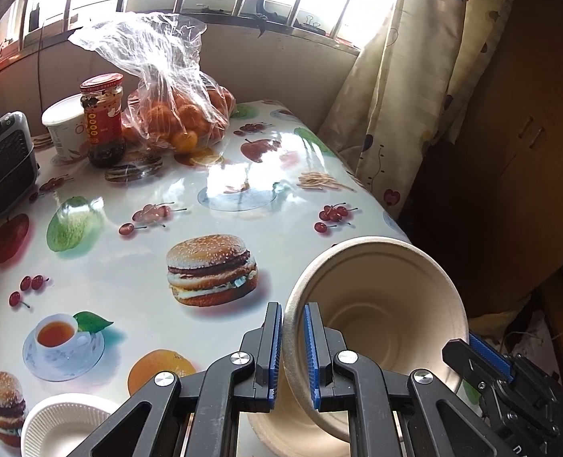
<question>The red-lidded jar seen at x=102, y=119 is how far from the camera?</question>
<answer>248 mm</answer>
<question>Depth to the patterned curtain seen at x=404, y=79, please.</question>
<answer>410 mm</answer>
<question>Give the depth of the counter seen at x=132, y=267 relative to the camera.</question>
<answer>218 mm</answer>
